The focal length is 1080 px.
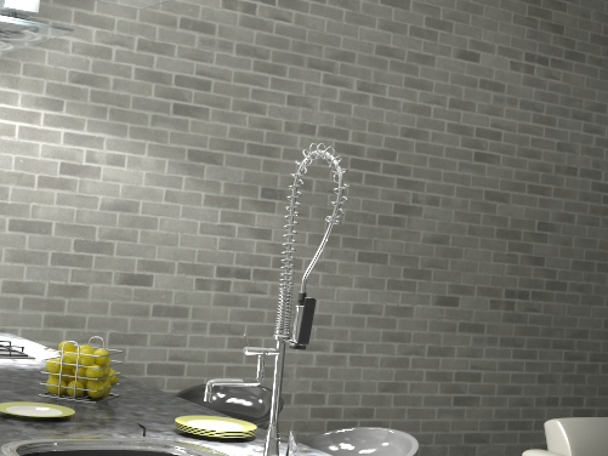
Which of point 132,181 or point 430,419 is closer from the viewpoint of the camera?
point 132,181

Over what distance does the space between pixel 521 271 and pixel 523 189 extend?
0.60 meters

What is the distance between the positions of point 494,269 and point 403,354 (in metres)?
1.00

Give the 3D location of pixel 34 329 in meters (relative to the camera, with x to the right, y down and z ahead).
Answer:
(-1.53, 0.58, 6.01)

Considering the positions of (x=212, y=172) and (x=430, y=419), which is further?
(x=430, y=419)

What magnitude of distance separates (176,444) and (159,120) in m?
3.98

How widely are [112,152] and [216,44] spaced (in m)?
0.98

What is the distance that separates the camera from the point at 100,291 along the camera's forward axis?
6228 mm

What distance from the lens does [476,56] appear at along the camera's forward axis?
25.6 feet

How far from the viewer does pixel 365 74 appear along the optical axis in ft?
23.8

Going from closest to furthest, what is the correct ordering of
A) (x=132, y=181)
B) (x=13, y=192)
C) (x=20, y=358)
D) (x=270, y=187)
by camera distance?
(x=20, y=358) < (x=13, y=192) < (x=132, y=181) < (x=270, y=187)

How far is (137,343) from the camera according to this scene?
6.38m

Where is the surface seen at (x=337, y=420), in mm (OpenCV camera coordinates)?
(220, 1276, 7225)

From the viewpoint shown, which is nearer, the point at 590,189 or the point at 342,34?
the point at 342,34

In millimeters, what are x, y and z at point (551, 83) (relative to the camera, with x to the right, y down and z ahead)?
(1846, -1089, 8217)

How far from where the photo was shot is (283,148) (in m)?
6.91

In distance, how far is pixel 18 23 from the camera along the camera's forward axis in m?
2.92

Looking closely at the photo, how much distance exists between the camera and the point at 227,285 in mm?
6711

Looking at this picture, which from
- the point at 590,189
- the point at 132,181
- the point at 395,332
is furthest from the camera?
the point at 590,189

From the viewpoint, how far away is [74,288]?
6138 millimetres

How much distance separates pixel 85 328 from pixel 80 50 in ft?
5.28

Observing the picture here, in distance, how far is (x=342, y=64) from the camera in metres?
7.14

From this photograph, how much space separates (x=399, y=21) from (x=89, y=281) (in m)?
2.84
